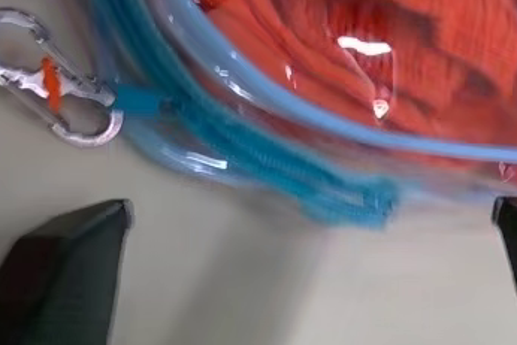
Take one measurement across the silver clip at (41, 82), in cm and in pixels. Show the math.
Actual span ~ 1.3 cm
Endpoints: (24, 100), (66, 58)
Span in pixels = sqrt((66 - 24)**2 + (100 - 58)**2) = 59 px
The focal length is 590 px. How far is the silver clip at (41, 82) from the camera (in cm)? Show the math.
Distance = focal length * actual span / span in pixels = 590 * 1.3 / 59 = 13.0 cm
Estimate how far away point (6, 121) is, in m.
0.12
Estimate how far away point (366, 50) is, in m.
0.14
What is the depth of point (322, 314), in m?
0.15
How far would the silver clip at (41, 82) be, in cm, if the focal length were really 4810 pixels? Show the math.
Distance = focal length * actual span / span in pixels = 4810 * 1.3 / 59 = 106.0 cm
